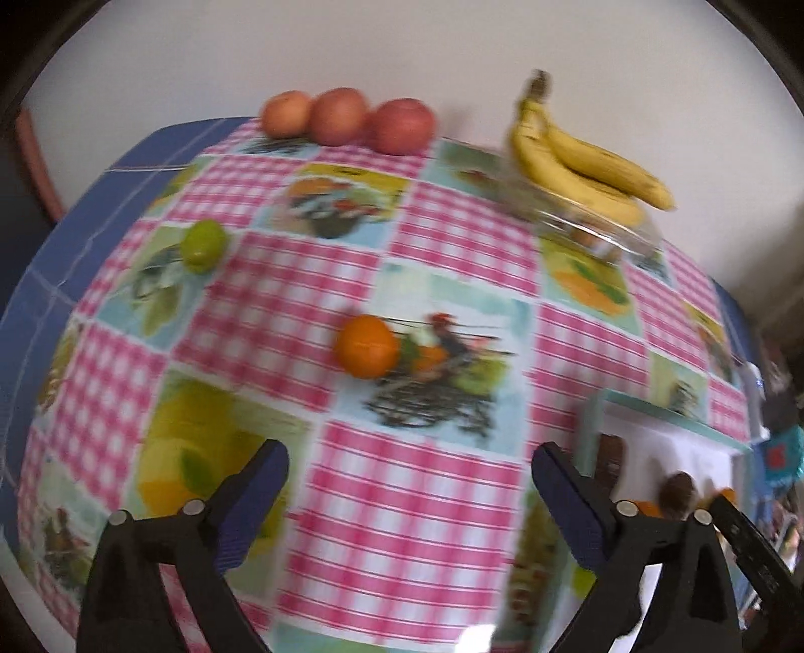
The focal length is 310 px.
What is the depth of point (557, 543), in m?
0.155
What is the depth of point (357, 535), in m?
0.148
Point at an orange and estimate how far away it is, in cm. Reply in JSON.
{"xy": [367, 347], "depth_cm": 16.7}
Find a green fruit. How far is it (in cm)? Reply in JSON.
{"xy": [202, 248], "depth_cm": 18.1}
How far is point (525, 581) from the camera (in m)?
0.143
